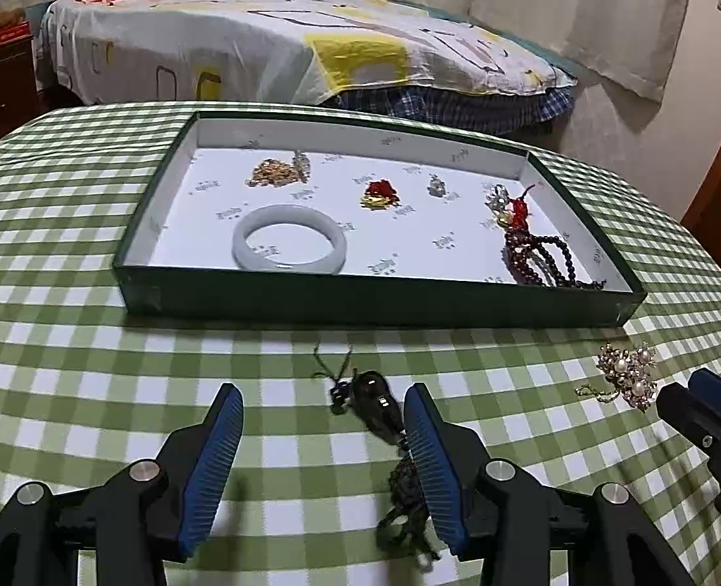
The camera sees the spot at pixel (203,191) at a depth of 27.2 cm.
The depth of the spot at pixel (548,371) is 21.2 cm.
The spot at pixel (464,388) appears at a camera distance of 19.4 cm.
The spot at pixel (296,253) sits 23.9 cm from the camera.
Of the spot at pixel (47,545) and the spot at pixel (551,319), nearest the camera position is the spot at pixel (47,545).
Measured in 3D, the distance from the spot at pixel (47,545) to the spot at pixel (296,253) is 20.7 cm.
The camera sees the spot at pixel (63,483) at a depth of 11.5 cm.
